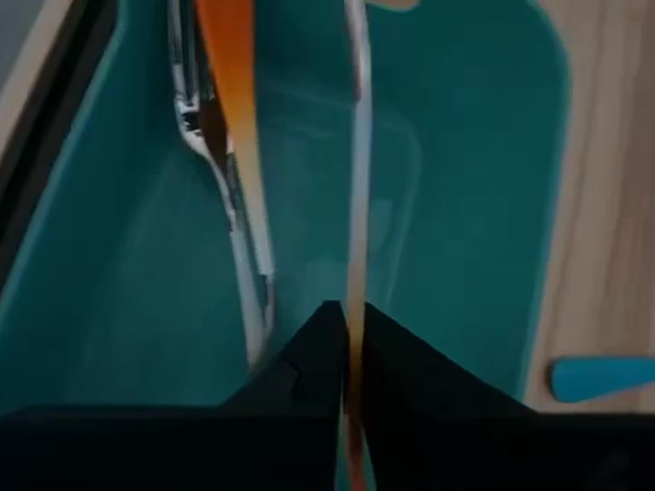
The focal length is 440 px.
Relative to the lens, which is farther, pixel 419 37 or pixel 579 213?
pixel 579 213

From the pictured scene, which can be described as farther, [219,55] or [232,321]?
[232,321]

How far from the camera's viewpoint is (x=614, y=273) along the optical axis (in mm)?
218

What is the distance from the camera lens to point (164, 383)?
168 mm

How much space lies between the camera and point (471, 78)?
0.528ft

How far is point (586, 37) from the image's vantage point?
9.45 inches

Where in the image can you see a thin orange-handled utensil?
(355, 205)

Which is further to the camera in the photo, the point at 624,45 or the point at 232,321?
the point at 624,45

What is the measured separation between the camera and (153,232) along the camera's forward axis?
0.176m

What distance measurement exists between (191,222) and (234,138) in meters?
0.045

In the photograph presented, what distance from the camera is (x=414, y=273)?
0.608ft

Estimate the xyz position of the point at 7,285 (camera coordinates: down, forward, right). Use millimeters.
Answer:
(12, 125, -94)

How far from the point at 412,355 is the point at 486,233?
0.275 ft

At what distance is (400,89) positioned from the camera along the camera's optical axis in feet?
0.616

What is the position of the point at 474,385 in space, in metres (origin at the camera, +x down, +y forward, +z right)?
(0.021, 0.066, 0.022)

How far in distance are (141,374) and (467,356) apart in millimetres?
119

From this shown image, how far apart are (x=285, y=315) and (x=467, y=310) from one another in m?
0.074

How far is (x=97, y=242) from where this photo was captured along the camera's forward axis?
0.524 feet
